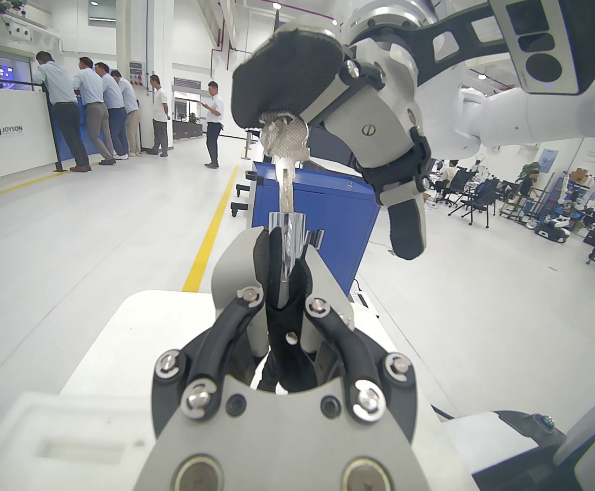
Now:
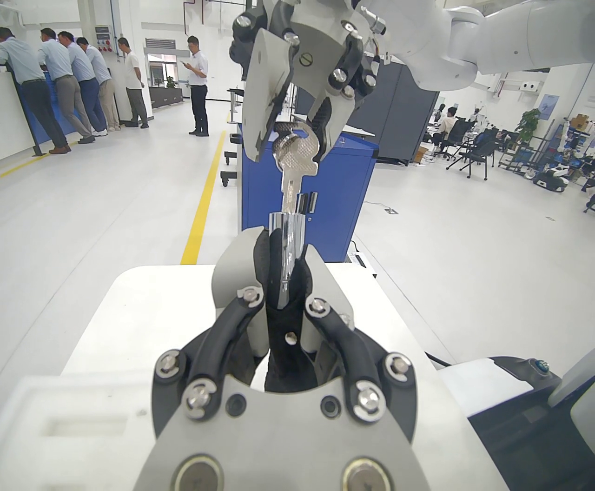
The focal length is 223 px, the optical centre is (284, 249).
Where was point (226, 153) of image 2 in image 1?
[237, 186]
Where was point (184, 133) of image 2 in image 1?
[200, 164]
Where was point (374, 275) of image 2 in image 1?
[377, 316]
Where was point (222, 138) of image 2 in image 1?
[235, 171]
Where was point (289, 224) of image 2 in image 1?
moved
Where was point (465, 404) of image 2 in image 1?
[468, 460]
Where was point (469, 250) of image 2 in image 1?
[472, 296]
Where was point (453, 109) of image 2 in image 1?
[455, 161]
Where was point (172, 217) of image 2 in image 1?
[180, 242]
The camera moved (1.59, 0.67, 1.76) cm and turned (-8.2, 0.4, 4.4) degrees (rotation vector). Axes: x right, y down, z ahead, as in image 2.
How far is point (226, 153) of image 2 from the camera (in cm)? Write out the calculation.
Same point in image 1: (237, 186)
Lens distortion: small
Without the rotation = (237, 186) rotated by (8.2, -0.4, -4.4) degrees = (227, 154)
Parallax in x = 227 − 226 = 1 px, too small to triangulate
Estimated depth ≈ 313.8 cm
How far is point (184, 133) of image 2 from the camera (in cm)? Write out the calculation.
Same point in image 1: (200, 164)
Lens distortion: small
Without the rotation = (200, 164) rotated by (8.2, -0.4, -4.4) degrees = (185, 132)
Parallax in x = 185 − 184 = 1 px, too small to triangulate
Estimated depth ≈ 451.7 cm
